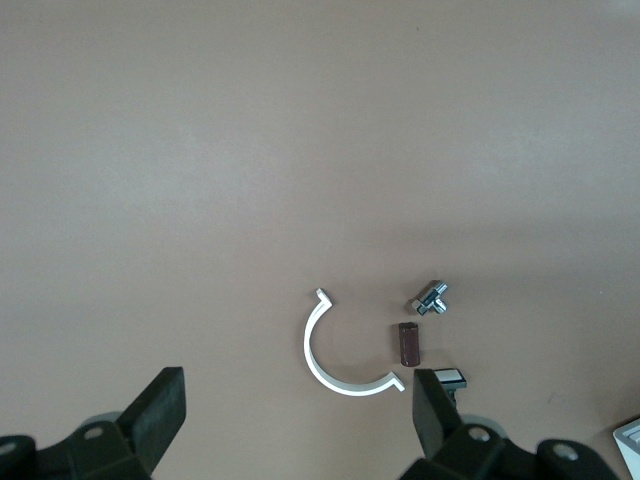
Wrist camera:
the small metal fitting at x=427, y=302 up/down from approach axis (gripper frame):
6.0 centimetres down
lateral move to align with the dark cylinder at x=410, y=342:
13.9 centimetres right
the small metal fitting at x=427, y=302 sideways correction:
16.4 centimetres right
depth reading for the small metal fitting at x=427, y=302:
57.3 centimetres
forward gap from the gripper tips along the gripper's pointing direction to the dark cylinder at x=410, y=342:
40.2 centimetres
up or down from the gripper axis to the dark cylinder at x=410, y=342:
down
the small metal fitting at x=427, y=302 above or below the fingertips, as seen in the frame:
above
